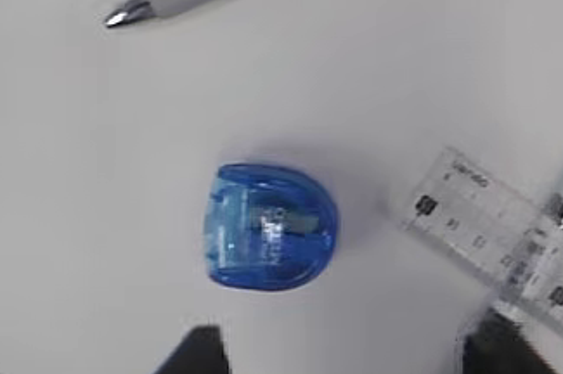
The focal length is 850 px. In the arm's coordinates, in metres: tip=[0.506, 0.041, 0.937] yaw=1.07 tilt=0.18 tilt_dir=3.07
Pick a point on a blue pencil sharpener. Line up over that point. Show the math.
Blue pencil sharpener: at (272, 229)
Going straight down, the gripper lands at: (368, 130)
Error right in the image ≈ -0.028 m
Error up in the image ≈ -0.027 m
Image right, in the arm's axes = (cos(yaw), sin(yaw)) = (cos(1.07), sin(1.07)) = (0.480, 0.877)
Image up, in the arm's axes = (-sin(yaw), cos(yaw)) = (-0.877, 0.480)
Move = error right · image right + error up · image up = -0.028 · (0.480, 0.877) + (-0.027) · (-0.877, 0.480) = (0.010, -0.038) m
New position = tip + move = (0.506, 0.041) + (0.010, -0.038) = (0.516, 0.003) m
Distance to move = √(0.010² + (-0.038)²) = 0.039 m
Lined up already (within 0.02 m)? 0.039 ≥ 0.02, so no
